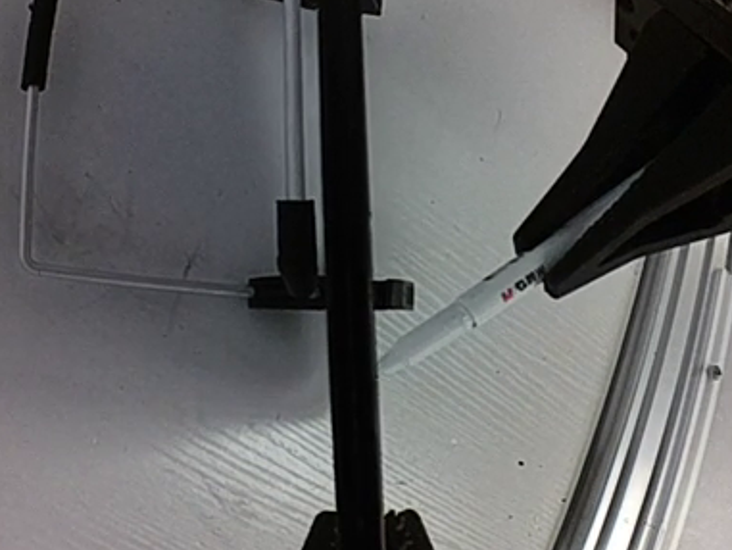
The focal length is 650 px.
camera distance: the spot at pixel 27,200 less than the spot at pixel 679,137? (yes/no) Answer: no
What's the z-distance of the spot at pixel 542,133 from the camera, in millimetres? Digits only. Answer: 393
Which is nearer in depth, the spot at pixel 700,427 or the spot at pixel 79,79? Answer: spot at pixel 79,79
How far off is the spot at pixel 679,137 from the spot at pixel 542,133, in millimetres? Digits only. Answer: 239
